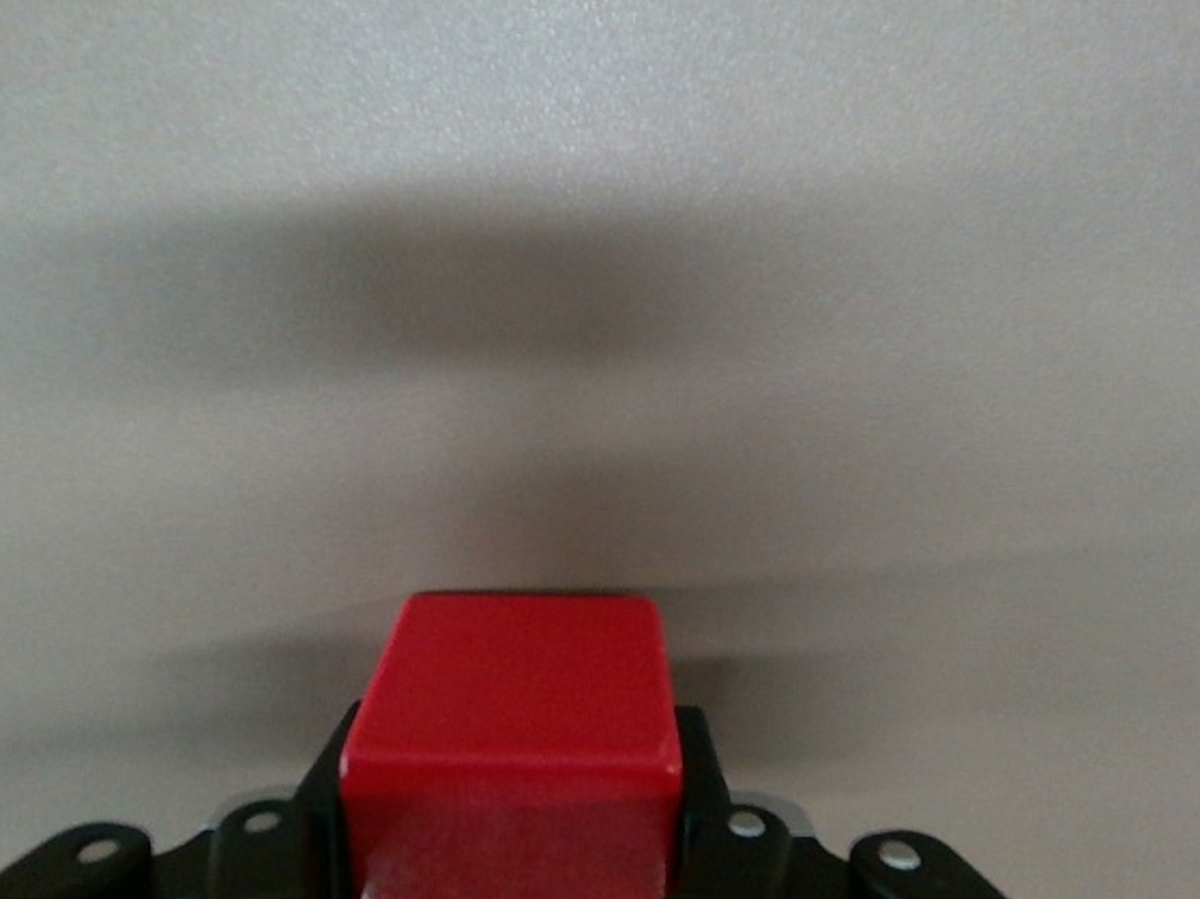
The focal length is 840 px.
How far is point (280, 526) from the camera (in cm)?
15.2
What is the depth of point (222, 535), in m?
0.152
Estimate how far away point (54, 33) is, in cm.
12.6
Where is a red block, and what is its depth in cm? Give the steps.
Location: (511, 758)
Edge pixels: (342, 767), (681, 767)
Size in the image = 681 − 342 = 339 px
True size ≈ 4.9 cm
Distance from the camera = focal length × true size / size in the image = 840 × 4.9 / 339 = 12.1 cm
